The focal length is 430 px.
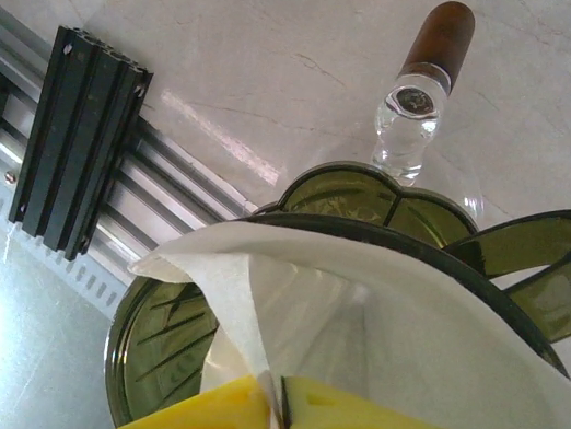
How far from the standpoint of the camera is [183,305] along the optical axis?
10.8cm

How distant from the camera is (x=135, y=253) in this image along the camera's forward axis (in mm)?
322

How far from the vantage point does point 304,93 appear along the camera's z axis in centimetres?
25.6

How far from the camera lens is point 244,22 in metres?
0.253

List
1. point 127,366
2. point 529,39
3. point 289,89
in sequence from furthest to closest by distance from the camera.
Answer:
1. point 289,89
2. point 529,39
3. point 127,366

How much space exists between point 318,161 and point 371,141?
0.109 feet

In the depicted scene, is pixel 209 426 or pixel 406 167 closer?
pixel 209 426

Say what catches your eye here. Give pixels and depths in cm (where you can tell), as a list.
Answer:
- white filter [418,341]
- green dripper [363,184]: 14.8 cm
- table [287,69]: 25.5 cm

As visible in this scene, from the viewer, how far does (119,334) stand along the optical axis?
99mm

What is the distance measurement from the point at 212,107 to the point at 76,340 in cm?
24.6

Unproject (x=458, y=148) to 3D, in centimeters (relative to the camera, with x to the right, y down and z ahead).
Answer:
(9.6, -3.6, 24.3)

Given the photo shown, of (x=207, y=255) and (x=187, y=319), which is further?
(x=187, y=319)

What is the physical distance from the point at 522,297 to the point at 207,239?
6.1 cm

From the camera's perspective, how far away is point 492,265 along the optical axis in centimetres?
11.2

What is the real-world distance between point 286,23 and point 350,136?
0.240ft

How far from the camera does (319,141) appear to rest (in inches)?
10.31

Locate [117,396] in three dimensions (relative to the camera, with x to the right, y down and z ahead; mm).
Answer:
(-43, 47, 106)

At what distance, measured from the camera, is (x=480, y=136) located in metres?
0.238
